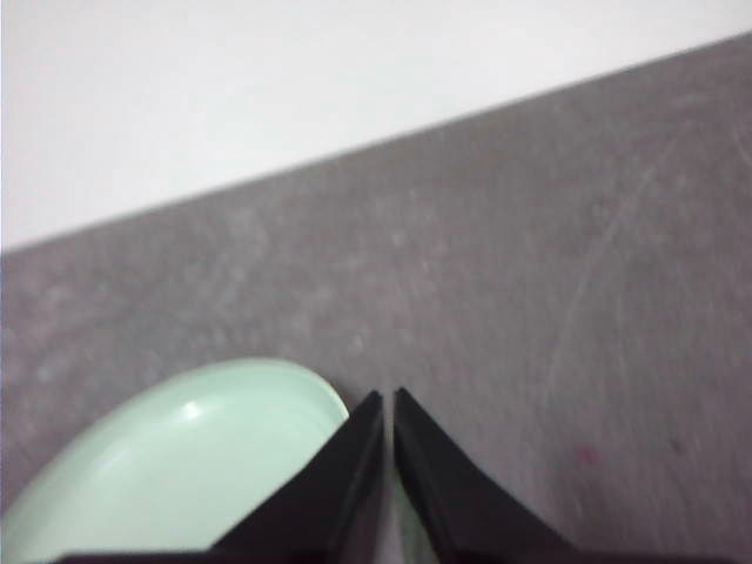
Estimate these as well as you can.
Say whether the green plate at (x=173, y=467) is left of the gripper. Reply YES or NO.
YES
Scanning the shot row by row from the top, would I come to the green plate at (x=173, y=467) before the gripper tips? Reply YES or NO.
NO
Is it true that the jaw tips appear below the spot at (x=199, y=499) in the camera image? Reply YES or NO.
NO
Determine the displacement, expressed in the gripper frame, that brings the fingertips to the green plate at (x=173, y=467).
0.128 metres left, 0.148 metres down and 0.153 metres forward
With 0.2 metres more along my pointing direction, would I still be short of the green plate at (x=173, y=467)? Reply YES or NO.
NO
